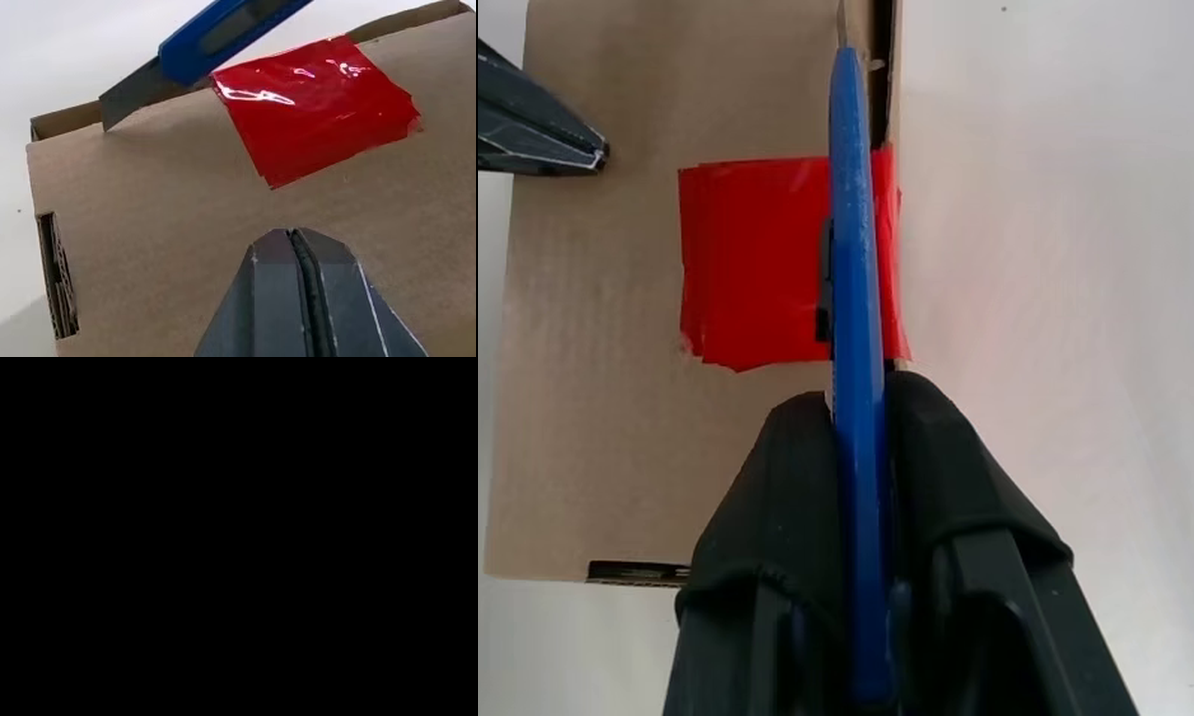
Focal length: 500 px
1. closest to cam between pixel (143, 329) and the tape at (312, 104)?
Pixel (143, 329)
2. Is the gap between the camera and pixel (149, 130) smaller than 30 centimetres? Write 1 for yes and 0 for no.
1
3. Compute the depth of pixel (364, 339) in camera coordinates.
~6.1 centimetres
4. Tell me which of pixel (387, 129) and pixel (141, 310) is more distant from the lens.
Pixel (387, 129)
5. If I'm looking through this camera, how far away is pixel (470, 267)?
~10.6 centimetres
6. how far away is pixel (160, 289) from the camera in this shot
~10.8 centimetres
